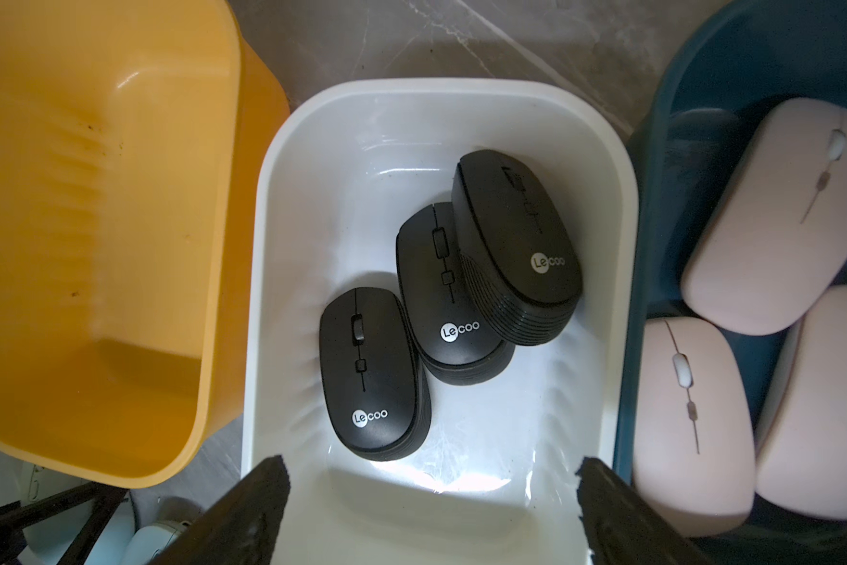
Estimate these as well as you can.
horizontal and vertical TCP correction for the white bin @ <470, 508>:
right by 0.031 m / down by 0.119 m
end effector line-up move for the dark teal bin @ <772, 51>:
right by 0.150 m / up by 0.111 m
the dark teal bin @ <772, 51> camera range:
0.139 m
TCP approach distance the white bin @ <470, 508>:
0.064 m
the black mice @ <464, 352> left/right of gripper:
right
